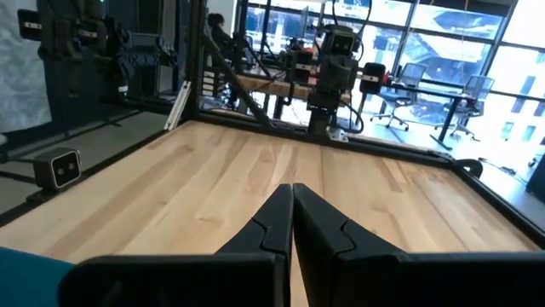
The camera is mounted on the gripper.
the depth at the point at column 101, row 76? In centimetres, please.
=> Approx. 78 centimetres
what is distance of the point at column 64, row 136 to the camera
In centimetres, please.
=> Approx. 250 centimetres
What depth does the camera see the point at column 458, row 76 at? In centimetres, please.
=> Approx. 420 centimetres
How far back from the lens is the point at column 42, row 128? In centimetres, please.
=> Approx. 228 centimetres
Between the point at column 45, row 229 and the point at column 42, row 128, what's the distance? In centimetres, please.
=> Approx. 257 centimetres
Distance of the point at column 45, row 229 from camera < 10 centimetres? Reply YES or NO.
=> NO
